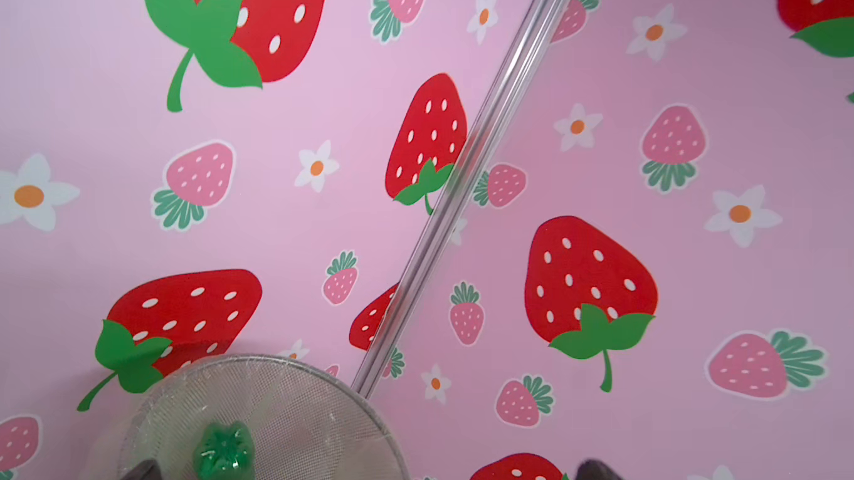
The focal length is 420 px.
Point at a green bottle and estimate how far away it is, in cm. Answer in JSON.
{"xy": [226, 444], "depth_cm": 43.7}
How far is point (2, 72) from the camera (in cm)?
27.0
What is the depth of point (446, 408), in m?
0.710
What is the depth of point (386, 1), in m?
0.460
